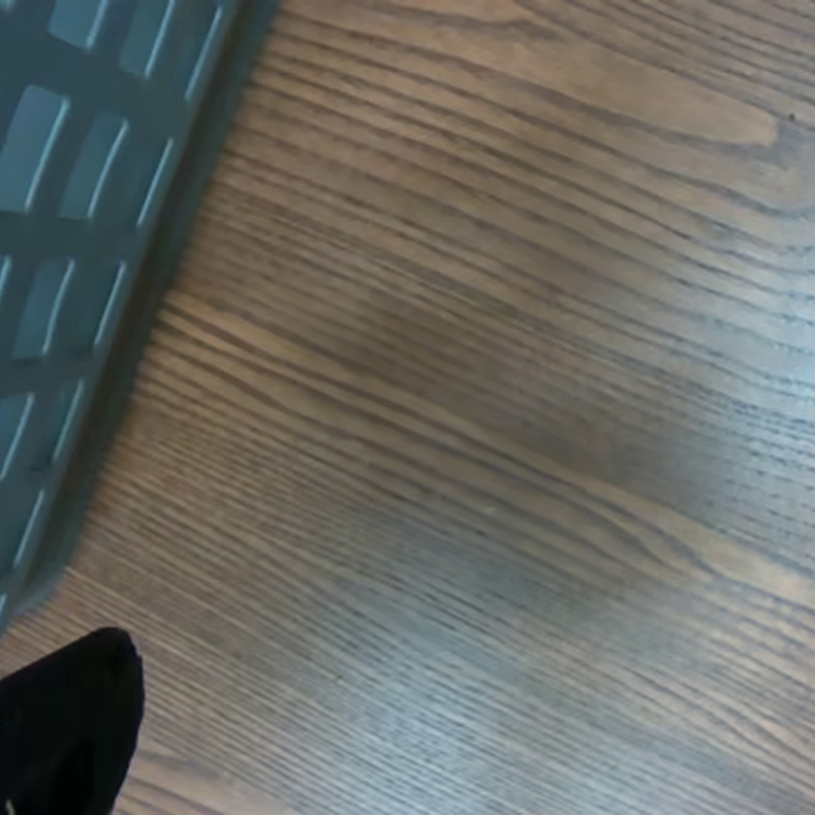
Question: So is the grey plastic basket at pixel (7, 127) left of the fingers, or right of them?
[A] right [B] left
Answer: [B] left

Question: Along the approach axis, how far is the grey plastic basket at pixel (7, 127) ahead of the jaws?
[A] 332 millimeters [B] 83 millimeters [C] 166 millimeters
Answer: [B] 83 millimeters

